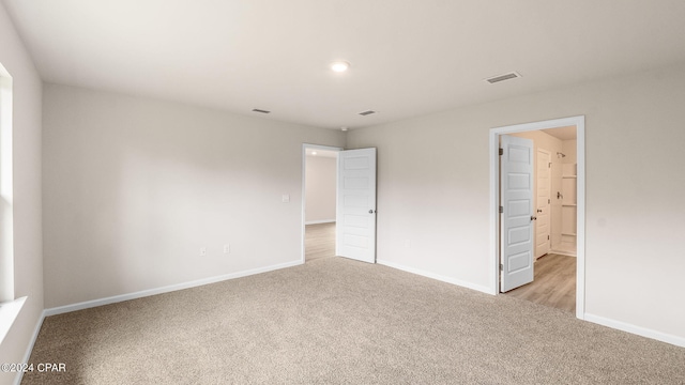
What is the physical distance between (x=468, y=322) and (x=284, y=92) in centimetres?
315

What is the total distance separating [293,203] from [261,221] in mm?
651

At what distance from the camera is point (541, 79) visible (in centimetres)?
305

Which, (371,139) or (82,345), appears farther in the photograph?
(371,139)

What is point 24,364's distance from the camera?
221 cm

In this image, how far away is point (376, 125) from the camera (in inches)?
212

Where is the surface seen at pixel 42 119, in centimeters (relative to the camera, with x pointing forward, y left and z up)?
(308, 305, 75)

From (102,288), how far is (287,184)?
2.72 m

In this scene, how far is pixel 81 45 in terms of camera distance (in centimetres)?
234

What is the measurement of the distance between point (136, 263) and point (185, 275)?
608 millimetres

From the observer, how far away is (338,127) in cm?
562

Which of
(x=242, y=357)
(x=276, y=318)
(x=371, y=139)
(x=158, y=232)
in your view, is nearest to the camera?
(x=242, y=357)

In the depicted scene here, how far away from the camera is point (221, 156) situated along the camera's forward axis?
14.2 feet

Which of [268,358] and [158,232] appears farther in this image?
[158,232]

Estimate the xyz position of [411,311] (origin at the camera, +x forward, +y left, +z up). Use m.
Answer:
(3.29, -0.75, -1.30)

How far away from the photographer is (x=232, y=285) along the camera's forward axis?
415 cm

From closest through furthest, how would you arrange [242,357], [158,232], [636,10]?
1. [636,10]
2. [242,357]
3. [158,232]

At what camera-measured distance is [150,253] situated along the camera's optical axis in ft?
12.3

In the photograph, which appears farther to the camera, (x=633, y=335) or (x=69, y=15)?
(x=633, y=335)

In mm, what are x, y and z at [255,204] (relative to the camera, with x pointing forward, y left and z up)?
(4707, 1357, -191)

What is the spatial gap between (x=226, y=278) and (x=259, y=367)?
2.36m

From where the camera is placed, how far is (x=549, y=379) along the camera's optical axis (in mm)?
2141

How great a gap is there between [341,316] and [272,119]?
125 inches
